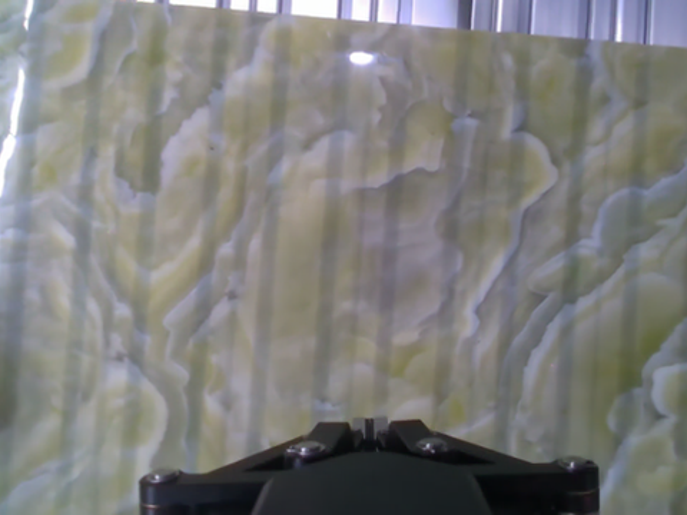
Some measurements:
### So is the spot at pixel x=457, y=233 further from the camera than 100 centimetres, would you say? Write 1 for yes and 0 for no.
0

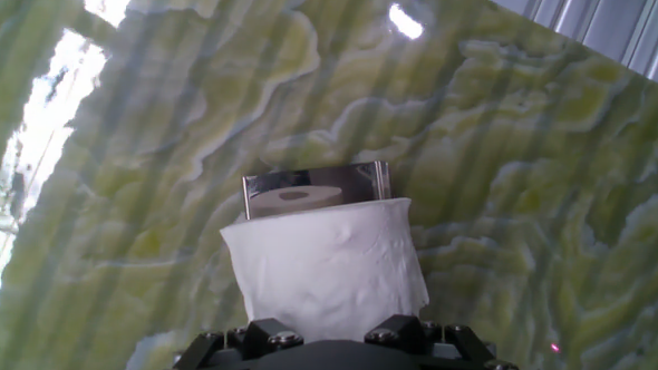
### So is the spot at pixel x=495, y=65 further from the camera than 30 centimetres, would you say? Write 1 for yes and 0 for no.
1

